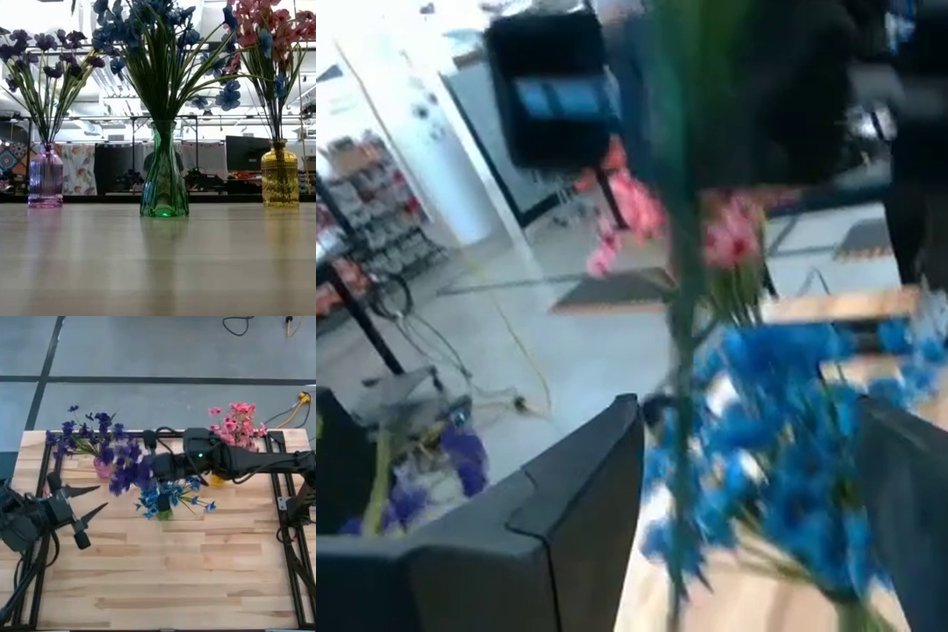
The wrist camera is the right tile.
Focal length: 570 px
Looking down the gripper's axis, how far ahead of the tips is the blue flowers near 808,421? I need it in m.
About 0.143 m
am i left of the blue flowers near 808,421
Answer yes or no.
Yes
